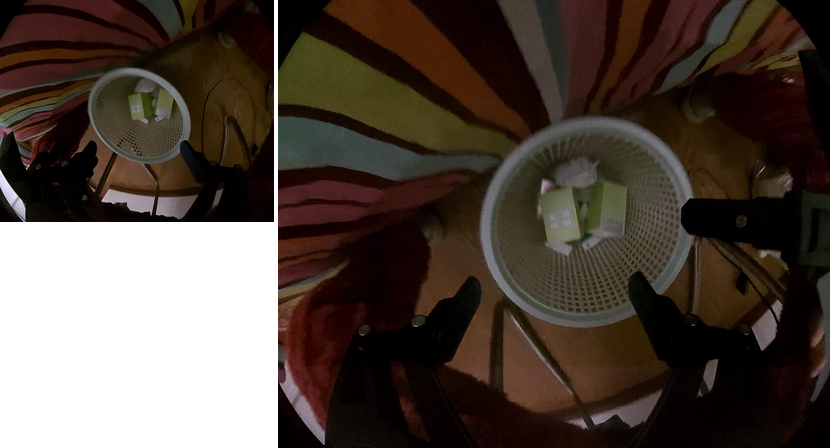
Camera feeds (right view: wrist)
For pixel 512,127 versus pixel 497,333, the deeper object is pixel 497,333.
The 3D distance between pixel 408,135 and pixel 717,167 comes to 63.1cm.
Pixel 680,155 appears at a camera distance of 42.3cm.
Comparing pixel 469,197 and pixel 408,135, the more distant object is pixel 469,197.
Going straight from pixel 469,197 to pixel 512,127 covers 30.9cm.
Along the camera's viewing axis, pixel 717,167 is 43.2cm out.
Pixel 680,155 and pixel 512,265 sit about 44.8cm from each other.
